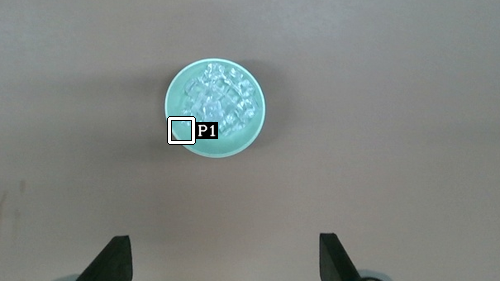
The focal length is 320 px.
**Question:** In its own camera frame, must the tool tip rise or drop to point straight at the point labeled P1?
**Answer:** Move the hand up.

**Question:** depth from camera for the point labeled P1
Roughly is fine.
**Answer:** Maybe 18 inches.

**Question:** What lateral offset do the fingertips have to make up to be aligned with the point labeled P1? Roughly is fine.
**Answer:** 3 inches to the left or so.

